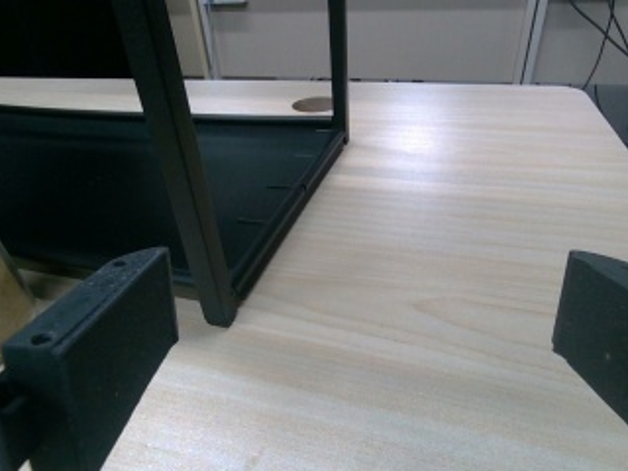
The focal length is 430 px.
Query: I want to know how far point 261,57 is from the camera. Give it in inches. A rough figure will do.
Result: about 49 inches
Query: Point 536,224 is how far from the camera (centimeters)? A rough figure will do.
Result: about 18 centimeters
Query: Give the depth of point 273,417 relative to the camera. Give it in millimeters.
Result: about 109 millimeters
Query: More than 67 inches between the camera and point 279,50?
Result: no
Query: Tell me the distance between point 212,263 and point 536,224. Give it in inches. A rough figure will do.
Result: about 5 inches
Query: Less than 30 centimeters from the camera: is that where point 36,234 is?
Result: yes
